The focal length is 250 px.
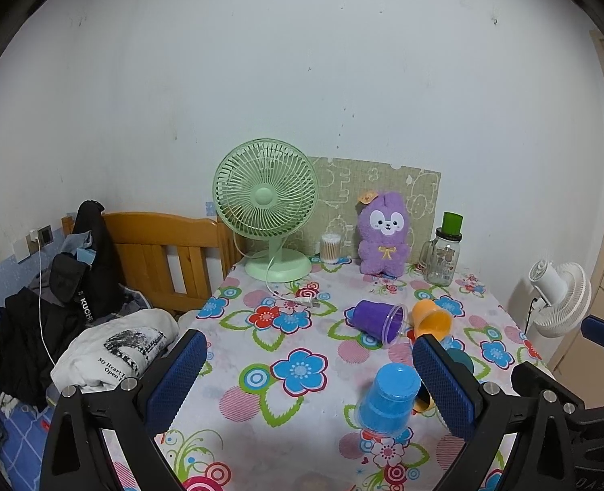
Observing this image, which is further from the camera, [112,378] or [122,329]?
[122,329]

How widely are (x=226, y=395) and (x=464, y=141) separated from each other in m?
0.82

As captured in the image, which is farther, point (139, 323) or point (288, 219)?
point (139, 323)

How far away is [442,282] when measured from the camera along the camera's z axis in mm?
565

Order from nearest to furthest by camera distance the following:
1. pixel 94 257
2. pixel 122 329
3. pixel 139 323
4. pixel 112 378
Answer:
pixel 112 378, pixel 122 329, pixel 139 323, pixel 94 257

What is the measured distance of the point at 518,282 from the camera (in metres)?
0.68

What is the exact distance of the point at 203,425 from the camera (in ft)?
0.77

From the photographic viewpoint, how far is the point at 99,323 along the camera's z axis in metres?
0.59

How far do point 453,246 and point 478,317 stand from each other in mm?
186

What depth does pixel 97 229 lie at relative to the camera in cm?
63.8

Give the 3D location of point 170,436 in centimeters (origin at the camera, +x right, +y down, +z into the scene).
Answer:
(-16.6, 23.2, 20.7)

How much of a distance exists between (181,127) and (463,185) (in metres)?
0.87

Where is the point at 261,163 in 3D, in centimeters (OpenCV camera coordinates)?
(-8.0, -16.0, 46.3)

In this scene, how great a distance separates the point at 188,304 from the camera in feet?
2.69

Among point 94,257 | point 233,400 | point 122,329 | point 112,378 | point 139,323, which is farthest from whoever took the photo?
point 94,257

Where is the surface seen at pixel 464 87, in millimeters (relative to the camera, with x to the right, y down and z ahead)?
(472, -478, 506)

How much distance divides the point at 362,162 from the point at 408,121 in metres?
0.18

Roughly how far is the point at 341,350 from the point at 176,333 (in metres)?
0.49

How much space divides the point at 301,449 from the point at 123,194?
0.94m

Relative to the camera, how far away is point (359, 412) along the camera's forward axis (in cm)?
25.8

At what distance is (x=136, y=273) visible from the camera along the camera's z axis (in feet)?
2.63

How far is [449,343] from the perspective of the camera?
37.6 cm

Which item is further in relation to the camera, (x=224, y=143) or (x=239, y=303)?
(x=224, y=143)
